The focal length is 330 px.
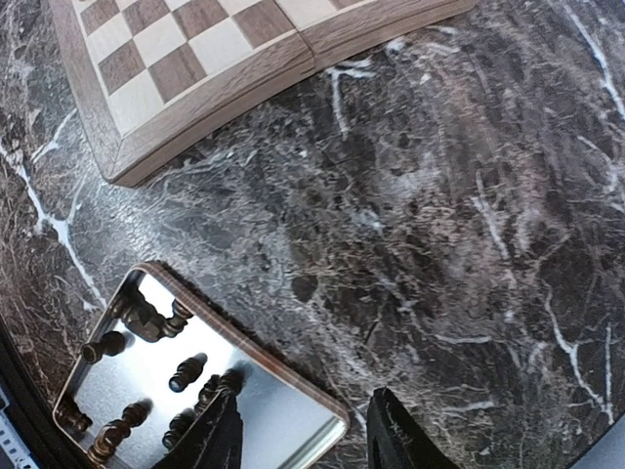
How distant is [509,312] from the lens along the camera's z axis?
19.3 cm

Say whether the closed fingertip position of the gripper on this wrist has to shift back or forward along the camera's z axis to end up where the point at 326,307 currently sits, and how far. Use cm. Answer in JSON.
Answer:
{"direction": "forward", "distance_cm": 10.2}

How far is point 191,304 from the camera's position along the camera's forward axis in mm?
184

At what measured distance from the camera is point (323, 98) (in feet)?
0.639

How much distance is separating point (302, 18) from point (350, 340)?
0.641 ft

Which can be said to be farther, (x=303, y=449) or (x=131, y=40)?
(x=303, y=449)

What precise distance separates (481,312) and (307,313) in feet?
0.375

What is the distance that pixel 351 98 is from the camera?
0.194m

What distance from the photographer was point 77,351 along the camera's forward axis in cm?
19.9

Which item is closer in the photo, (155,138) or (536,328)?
(155,138)

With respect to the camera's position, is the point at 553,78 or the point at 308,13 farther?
the point at 553,78

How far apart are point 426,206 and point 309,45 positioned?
0.118m

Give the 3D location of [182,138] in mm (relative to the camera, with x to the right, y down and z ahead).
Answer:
(-70, -56, 178)

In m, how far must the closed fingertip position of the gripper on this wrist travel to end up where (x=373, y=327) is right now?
0.110

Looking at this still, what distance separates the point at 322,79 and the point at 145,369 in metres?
0.223

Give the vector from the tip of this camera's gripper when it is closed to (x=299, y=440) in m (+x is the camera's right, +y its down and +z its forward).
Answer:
(-0.003, 0.085, 0.101)

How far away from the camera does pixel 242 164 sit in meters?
0.196

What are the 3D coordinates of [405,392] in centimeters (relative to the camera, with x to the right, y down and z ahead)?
(6.7, 10.2, 19.5)

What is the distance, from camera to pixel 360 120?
0.637 feet

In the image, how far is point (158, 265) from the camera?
19.6 centimetres

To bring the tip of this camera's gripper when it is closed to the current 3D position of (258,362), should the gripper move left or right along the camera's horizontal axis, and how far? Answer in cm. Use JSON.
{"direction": "left", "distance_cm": 2.6}

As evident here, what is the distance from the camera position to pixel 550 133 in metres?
0.191

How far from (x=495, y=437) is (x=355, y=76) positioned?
10.91 inches

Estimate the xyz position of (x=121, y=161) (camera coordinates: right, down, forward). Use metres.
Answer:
(-0.106, -0.043, 0.172)

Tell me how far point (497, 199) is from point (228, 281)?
179 mm
